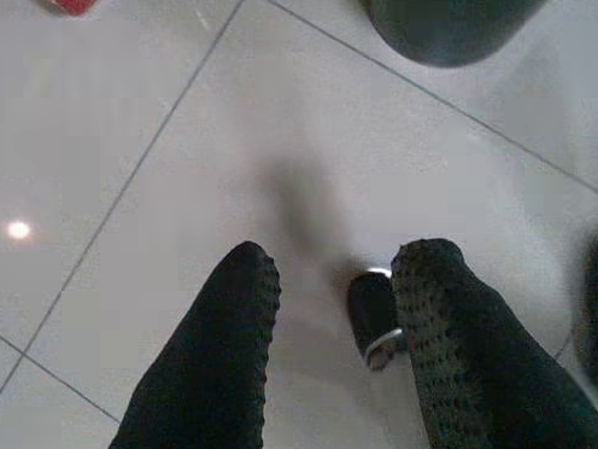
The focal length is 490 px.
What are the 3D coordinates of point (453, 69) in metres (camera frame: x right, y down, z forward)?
(0.190, -0.190, 0.604)

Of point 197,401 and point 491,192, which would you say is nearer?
point 197,401

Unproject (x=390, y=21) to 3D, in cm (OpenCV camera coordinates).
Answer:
(10.3, -23.0, 56.0)

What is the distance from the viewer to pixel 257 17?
2.064 ft

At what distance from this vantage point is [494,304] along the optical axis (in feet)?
0.239

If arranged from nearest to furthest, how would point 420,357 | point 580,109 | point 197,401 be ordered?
point 197,401, point 420,357, point 580,109

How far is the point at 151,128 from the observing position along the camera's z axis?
0.634m

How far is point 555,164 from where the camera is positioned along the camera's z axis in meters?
0.586

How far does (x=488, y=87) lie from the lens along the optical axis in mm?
599

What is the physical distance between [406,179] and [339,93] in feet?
0.446

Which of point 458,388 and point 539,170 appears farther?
point 539,170

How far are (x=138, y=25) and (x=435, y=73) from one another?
38.7 cm

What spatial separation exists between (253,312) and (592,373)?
2.034ft

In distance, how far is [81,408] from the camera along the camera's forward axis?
61.4 centimetres

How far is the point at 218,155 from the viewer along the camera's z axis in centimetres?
62.3

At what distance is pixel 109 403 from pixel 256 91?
43.7 centimetres

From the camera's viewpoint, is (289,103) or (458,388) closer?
(458,388)

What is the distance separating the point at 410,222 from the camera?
1.967 ft

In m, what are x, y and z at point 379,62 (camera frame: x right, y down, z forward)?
(0.100, -0.202, 0.614)

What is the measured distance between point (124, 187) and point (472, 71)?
45.9 cm

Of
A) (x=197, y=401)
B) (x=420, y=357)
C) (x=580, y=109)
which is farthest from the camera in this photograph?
(x=580, y=109)

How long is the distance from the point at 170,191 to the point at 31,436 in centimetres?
36.2

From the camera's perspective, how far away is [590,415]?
0.060 metres
